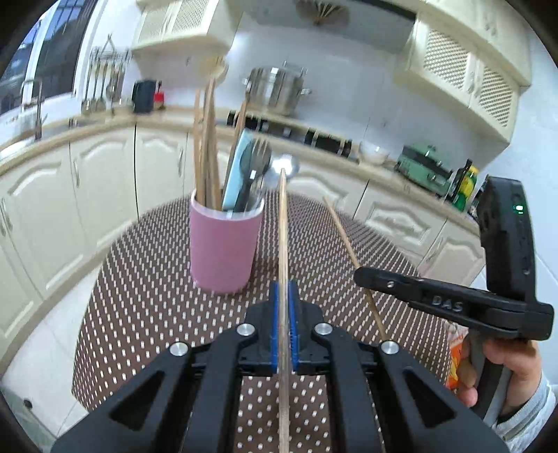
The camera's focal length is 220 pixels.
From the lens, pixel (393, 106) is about 97.5 cm away.
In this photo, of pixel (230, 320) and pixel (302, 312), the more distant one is pixel (230, 320).
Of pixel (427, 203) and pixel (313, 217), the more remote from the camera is pixel (427, 203).
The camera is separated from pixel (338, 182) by 77.2 cm.
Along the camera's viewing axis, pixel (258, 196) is 24.0 cm out.
